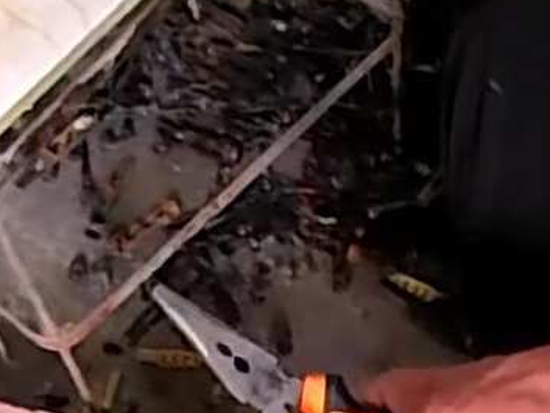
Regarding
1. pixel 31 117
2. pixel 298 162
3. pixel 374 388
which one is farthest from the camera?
pixel 298 162

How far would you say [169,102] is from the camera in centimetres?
102.8

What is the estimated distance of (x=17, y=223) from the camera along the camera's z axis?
97.9 cm

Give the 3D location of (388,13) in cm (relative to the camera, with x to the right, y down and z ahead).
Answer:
(9.5, -16.1, 86.7)

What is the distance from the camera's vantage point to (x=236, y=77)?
1.033 meters

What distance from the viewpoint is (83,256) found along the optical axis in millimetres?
941

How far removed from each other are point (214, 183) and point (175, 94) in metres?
0.108

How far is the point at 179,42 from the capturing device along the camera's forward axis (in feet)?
3.457

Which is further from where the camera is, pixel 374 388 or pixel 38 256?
pixel 38 256

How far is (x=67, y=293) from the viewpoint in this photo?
94.0cm

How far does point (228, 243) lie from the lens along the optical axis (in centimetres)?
93.7

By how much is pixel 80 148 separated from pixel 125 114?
55 millimetres

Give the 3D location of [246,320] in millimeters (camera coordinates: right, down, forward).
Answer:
(-24, 99, 900)

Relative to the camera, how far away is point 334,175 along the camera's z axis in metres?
0.949

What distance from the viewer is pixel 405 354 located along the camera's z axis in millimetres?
885

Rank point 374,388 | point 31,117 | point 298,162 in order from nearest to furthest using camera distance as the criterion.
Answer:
point 374,388
point 31,117
point 298,162

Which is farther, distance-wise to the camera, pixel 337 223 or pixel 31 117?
pixel 337 223

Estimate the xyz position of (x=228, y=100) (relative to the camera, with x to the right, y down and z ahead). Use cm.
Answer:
(-4.6, -10.3, 102.1)

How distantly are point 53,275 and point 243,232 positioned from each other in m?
0.178

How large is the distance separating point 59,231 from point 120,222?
63 millimetres

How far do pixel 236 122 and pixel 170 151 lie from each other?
0.228 ft

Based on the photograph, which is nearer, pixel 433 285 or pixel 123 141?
pixel 433 285

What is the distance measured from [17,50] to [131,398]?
43.2cm
